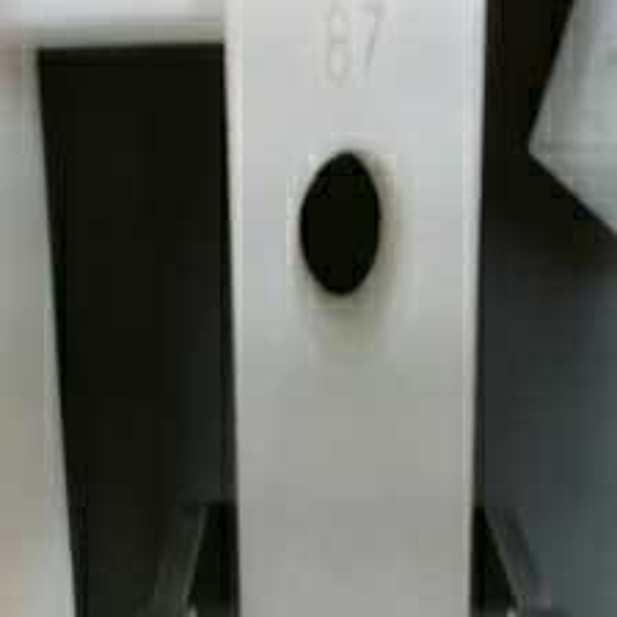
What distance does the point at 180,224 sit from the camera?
89 mm

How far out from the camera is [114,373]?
93 millimetres

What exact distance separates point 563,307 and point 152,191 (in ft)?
0.277

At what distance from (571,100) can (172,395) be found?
83 mm

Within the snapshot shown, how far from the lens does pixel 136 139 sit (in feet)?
0.286

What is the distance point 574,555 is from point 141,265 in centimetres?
9.9

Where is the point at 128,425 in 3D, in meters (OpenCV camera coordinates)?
(-0.040, 0.015, 0.095)

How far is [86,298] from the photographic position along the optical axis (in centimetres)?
9.1

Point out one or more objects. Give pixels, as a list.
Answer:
- white chair bar (345, 359)

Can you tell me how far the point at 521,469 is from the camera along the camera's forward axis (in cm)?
9.3

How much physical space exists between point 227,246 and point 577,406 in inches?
2.97

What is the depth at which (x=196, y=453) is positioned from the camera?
9.5 cm

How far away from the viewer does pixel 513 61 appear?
8.4 cm

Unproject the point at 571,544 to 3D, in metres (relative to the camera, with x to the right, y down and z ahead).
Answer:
(0.056, 0.029, 0.095)

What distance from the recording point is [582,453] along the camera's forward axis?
92 millimetres
